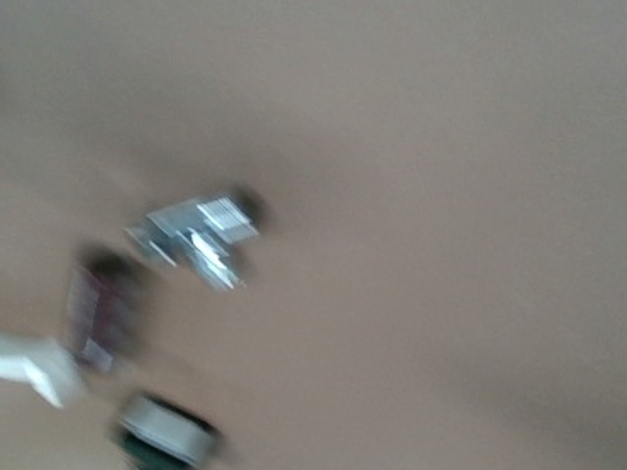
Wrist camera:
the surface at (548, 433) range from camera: 31.2 cm
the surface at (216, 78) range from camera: 29.4 cm
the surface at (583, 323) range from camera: 28.8 cm
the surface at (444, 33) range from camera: 26.2 cm
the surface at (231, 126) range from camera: 29.9 cm
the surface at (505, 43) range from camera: 25.8 cm
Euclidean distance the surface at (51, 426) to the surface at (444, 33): 33.0 cm
